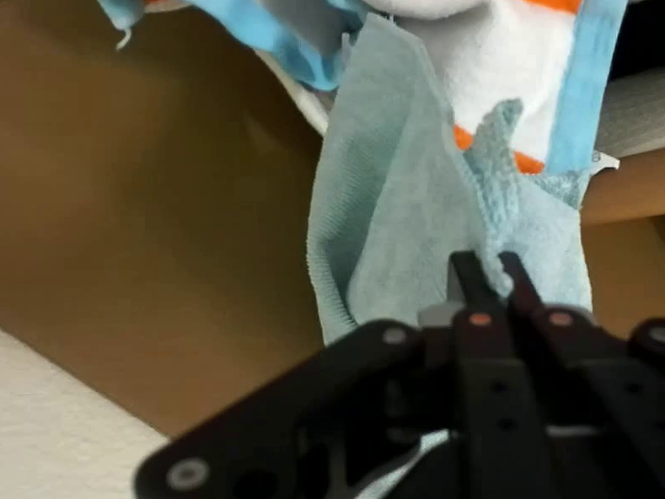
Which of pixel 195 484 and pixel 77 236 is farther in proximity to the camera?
pixel 77 236

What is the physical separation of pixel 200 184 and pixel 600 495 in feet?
0.954

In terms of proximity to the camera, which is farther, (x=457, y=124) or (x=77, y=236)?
(x=77, y=236)

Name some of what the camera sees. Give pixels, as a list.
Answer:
- light-blue cloth [408, 221]

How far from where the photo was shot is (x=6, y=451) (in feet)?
1.131

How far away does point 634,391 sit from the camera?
9.5 centimetres

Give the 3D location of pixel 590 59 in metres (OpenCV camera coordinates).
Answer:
(0.140, -0.103, 0.325)

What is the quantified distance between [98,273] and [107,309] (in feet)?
0.076

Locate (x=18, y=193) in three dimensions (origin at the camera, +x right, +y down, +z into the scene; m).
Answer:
(-0.166, -0.030, 0.342)

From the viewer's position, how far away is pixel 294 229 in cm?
34.6

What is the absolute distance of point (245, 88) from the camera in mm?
381

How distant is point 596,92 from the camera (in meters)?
0.322

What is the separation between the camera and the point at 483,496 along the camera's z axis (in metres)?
0.073

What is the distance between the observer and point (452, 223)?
172mm

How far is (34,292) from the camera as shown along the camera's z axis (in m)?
0.371

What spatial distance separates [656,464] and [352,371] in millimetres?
51

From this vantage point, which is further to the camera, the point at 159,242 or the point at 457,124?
the point at 159,242

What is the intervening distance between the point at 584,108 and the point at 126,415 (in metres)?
0.324
